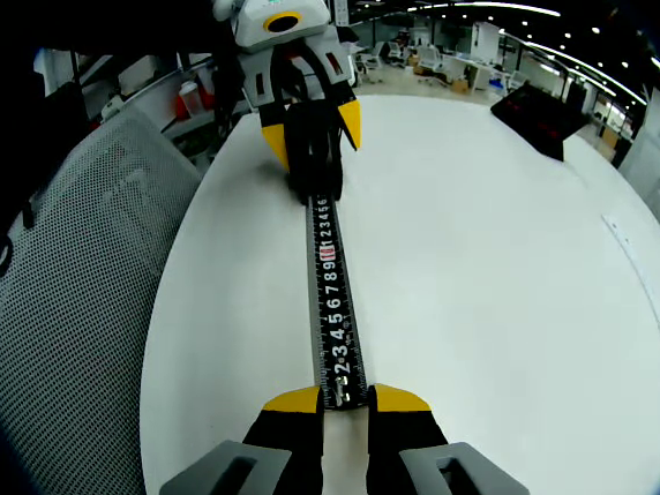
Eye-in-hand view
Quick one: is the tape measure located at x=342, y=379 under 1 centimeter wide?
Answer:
No.
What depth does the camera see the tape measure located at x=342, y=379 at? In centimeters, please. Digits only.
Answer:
12
